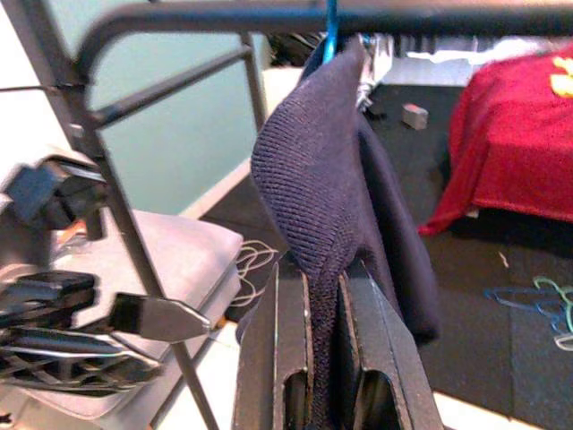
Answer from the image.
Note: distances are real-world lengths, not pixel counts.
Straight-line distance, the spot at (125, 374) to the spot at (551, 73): 151.1 centimeters.
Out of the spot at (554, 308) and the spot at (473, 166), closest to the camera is the spot at (554, 308).
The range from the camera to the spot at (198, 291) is 83.5 centimeters.
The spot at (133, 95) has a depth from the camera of 36.0 centimeters.
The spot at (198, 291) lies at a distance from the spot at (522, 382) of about 79.8 centimeters.
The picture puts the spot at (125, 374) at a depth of 15.4 centimeters.
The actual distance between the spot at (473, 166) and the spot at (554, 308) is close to 47.0 centimeters.
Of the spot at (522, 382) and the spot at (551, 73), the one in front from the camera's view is the spot at (522, 382).
